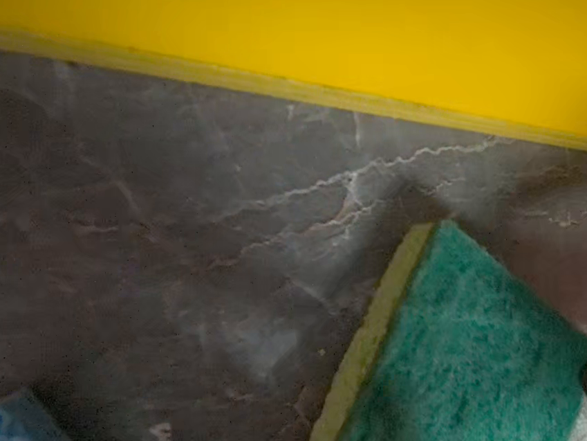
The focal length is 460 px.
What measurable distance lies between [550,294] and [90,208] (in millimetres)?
133

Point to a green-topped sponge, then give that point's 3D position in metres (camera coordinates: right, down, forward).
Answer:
(446,394), at (0.038, 0.041, 0.109)

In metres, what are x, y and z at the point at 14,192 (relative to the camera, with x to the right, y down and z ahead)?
(-0.056, -0.004, 0.122)

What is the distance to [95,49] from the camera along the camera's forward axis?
12.0cm

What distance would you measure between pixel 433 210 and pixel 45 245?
9.6 cm

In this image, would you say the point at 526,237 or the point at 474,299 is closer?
the point at 474,299

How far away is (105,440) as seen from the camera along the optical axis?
0.120 metres

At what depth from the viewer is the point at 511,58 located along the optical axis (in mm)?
133

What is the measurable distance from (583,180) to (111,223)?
143 millimetres

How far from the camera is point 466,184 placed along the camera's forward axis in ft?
0.456

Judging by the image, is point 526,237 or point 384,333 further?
point 526,237

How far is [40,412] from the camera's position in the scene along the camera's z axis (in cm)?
11.6

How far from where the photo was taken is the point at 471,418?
10.9 cm

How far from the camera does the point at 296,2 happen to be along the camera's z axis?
0.409 feet

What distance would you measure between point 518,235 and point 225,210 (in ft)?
0.292

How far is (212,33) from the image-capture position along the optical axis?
0.122 metres

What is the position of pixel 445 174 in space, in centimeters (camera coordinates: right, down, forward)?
(4.7, -1.3, 13.8)
